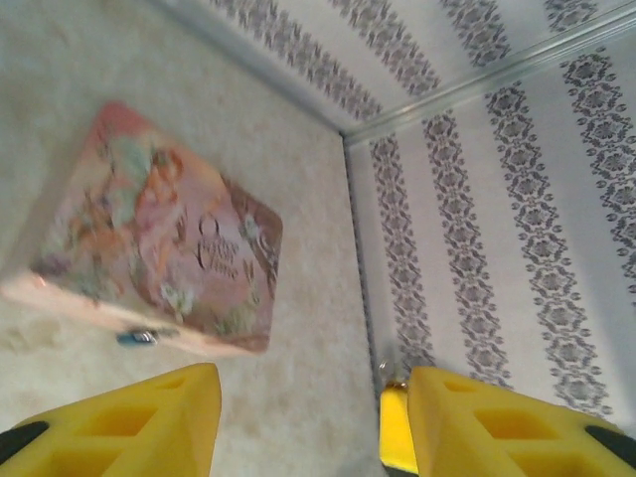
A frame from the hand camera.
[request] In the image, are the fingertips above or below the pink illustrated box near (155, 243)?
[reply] below
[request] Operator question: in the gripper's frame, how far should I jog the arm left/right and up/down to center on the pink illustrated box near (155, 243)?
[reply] 5.6 inches to the left, then 3.3 inches down
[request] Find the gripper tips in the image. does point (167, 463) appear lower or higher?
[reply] lower
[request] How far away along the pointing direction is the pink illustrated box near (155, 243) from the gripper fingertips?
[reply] ~9.6 inches
